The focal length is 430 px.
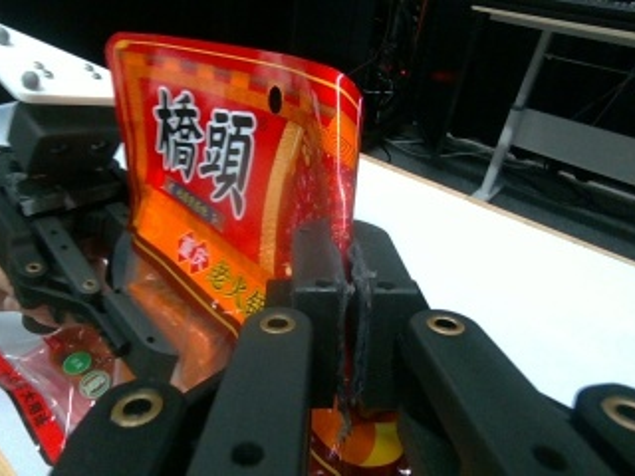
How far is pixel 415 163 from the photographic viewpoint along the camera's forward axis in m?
2.056

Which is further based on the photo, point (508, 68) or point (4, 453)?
point (508, 68)

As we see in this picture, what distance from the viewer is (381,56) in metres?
1.889

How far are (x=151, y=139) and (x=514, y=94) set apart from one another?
2.011 metres

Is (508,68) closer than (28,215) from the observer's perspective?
No

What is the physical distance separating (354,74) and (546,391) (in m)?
1.513

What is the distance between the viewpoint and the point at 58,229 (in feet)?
0.618

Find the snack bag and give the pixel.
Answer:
(241,179)

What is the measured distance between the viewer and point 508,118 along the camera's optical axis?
1.646 metres

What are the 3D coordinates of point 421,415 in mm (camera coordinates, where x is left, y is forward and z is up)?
(-17, 72, -29)

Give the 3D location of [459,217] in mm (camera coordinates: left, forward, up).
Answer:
(-165, 513, 24)

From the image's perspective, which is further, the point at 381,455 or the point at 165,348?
the point at 165,348

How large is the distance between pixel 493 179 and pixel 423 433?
1.862m

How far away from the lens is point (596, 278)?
0.445 metres

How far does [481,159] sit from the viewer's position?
7.006ft

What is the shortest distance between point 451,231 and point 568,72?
1.479 meters

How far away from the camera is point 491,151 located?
2.072 metres

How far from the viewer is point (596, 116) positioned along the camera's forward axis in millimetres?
1684
